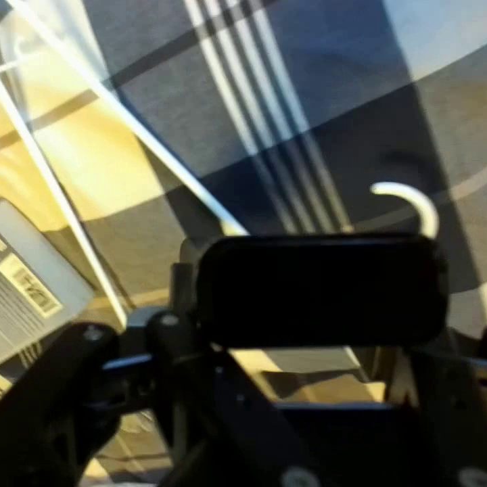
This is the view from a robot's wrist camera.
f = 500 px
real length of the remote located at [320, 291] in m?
Best guess, 0.051 m.
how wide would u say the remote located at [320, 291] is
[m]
Best guess: 0.023 m.
